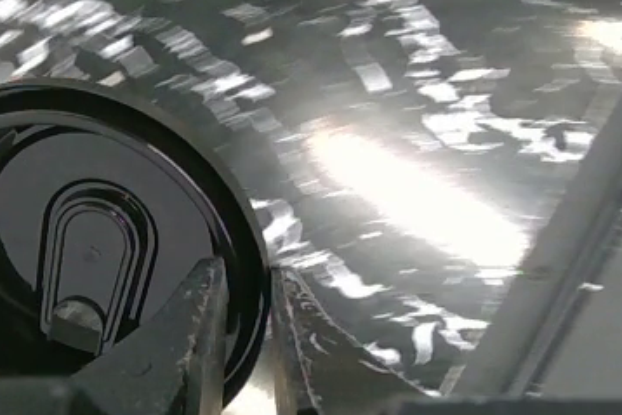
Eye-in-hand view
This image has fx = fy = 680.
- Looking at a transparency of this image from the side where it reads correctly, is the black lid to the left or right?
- left
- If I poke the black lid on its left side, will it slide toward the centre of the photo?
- yes
